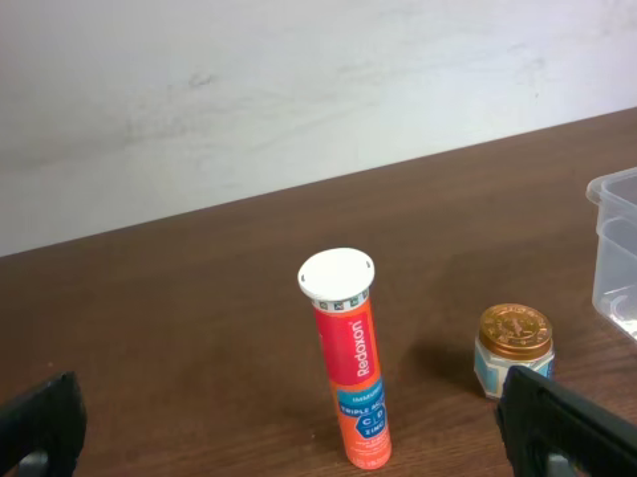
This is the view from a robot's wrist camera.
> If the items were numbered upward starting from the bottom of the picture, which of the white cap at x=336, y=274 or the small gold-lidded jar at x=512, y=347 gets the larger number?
the white cap
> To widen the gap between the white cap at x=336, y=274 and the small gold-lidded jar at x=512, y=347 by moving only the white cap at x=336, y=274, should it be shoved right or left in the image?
left
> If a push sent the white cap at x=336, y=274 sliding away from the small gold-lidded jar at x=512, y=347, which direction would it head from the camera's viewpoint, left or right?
left
